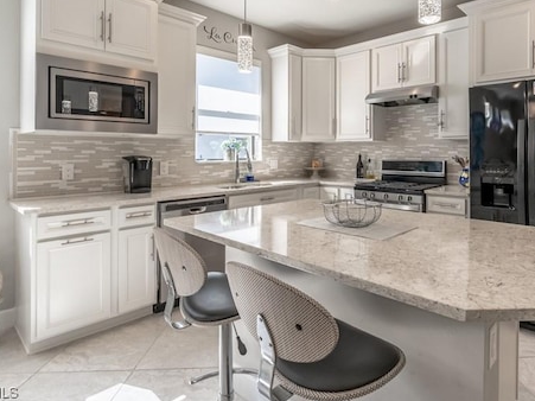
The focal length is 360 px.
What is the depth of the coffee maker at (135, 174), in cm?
300.4
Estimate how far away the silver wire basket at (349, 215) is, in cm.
163.4
